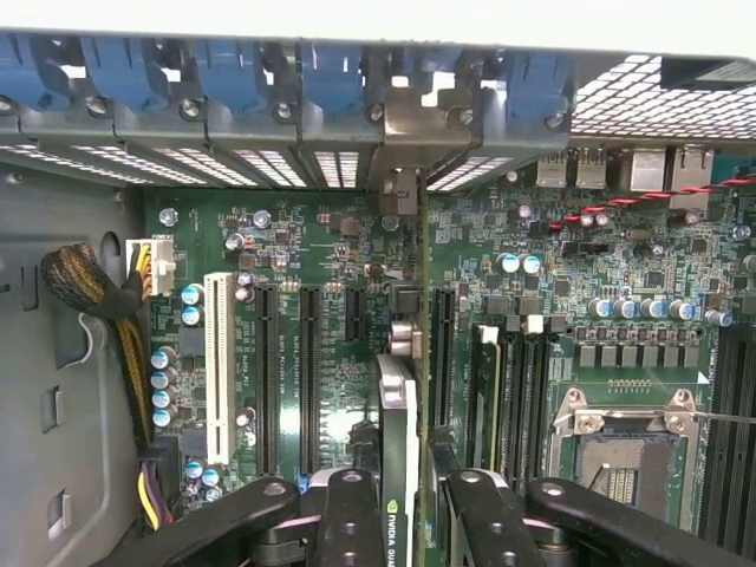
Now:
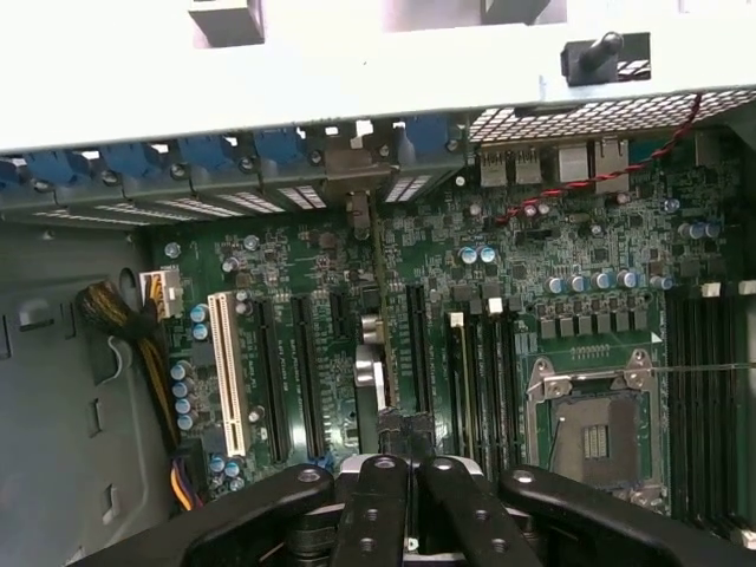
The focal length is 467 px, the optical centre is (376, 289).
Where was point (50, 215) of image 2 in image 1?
[16, 152]
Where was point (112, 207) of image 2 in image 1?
[98, 150]
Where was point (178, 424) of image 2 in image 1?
[154, 420]
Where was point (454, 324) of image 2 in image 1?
[486, 339]
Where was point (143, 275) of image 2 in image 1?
[130, 243]
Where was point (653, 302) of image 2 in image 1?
[705, 339]
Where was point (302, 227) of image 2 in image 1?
[323, 208]
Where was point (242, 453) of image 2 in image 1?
[225, 460]
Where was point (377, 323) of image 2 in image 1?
[414, 333]
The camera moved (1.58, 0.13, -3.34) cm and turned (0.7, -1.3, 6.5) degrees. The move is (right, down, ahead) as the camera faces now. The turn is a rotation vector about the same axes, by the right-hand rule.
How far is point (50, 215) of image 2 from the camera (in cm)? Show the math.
Match in image 1: (16, 152)
Lens distortion: small
Without the rotation = (16, 152) rotated by (-0.7, 1.3, -6.5) degrees = (21, 201)
Disparity in x = 21 - 50 = -29 px
Pixels from centre = 21 - 376 = -355 px
Depth = (focal length × move right - pixels from centre × move ahead) / disparity = (467 × 1.58 - (-355) × (-3.34)) / (-29) = (737.86 - 1185.7) / (-29) = -447.84 / (-29) = 15.4 cm
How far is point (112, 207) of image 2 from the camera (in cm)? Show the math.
Match in image 1: (98, 150)
Lens distortion: small
Without the rotation = (98, 150) rotated by (-0.7, 1.3, -6.5) degrees = (100, 189)
Disparity in y = 189 - 207 = -18 px
Pixels from centre = 189 - 289 = -100 px
Depth = (focal length × move down - pixels from centre × move ahead) / disparity = (467 × 0.13 - (-100) × (-3.34)) / (-18) = (60.71 - 334) / (-18) = -273.29 / (-18) = 15.2 cm
